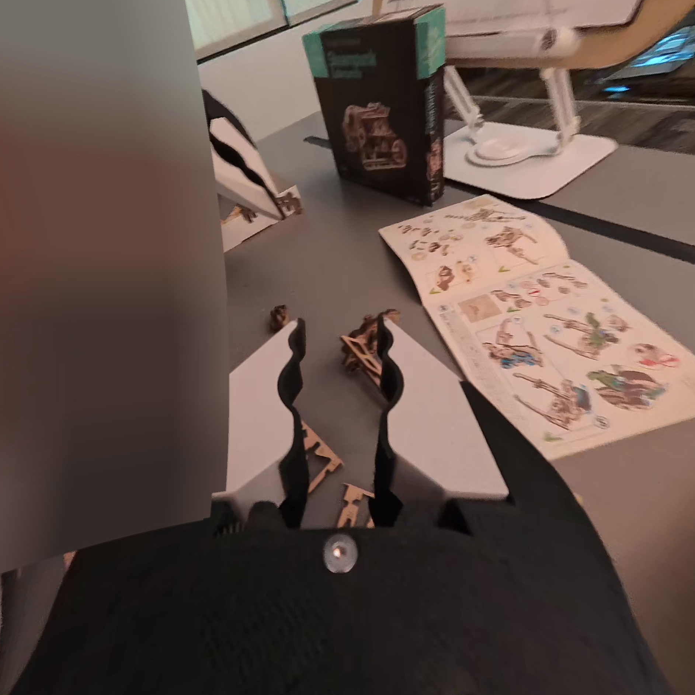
1. Quick one: depth of pixel [453, 257]?
290 mm
2. Find the distance between pixel [496, 5] and the camera.
267 mm
3. Find the depth of pixel [541, 231].
286 mm
4. Check which of pixel [633, 309] and pixel [292, 391] is farther from the camera.
pixel [633, 309]
5. Is the separation between pixel [255, 311] and the camera under 200 mm?
no
